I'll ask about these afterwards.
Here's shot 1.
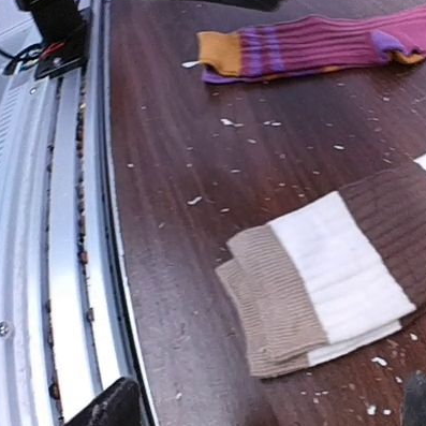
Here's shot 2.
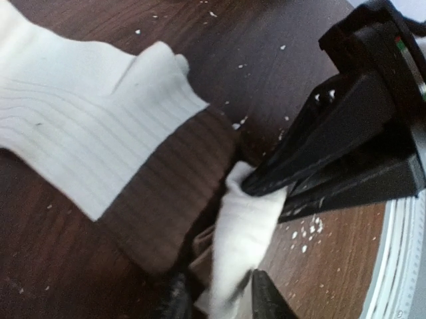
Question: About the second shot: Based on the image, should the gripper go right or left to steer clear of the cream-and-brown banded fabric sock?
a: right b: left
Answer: a

